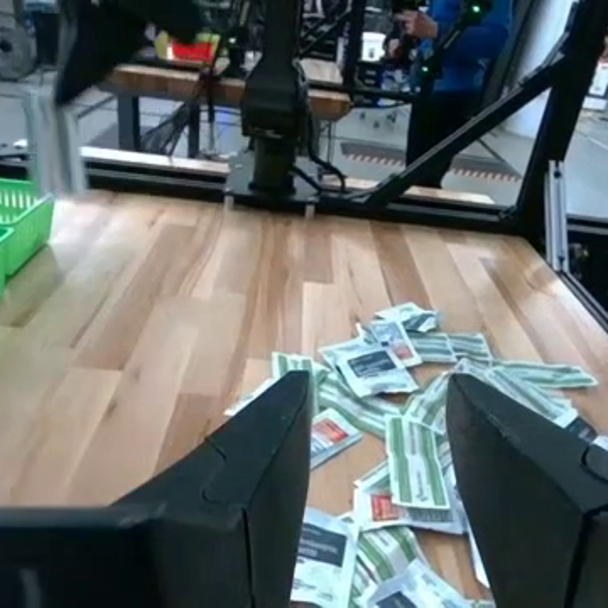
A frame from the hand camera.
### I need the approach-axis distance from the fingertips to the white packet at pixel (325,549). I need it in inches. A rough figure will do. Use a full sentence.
Measured along the approach axis, the fingertips are short of the white packet at pixel (325,549) by 5 in.

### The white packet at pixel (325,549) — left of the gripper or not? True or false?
true

